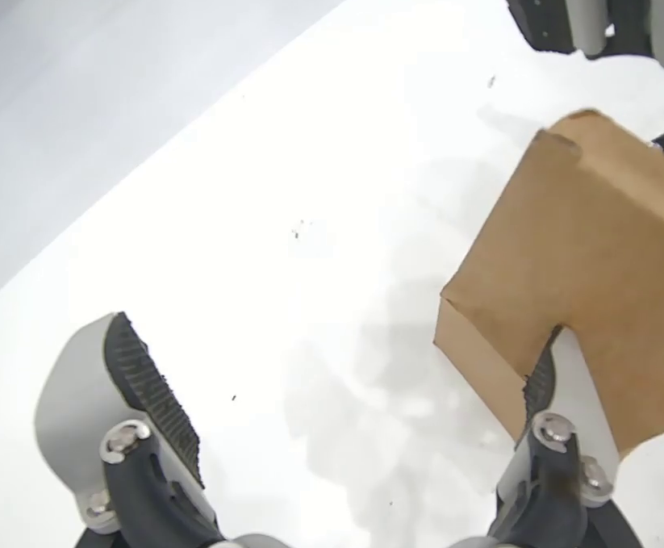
What's the 3D distance pixel x=625, y=108 to the white tabletop at x=184, y=222? 31.2 cm
Give me the range from the camera to the white tabletop at x=184, y=222. 28.0 cm
Tell me which of pixel x=369, y=512 and pixel x=411, y=119 sits nearer to the lens. pixel x=369, y=512
Which is closer to the camera if you compare pixel x=297, y=312 and pixel x=344, y=50? pixel x=297, y=312
Compared with pixel x=333, y=312, is pixel x=102, y=10 farther from the camera? Answer yes or no. yes
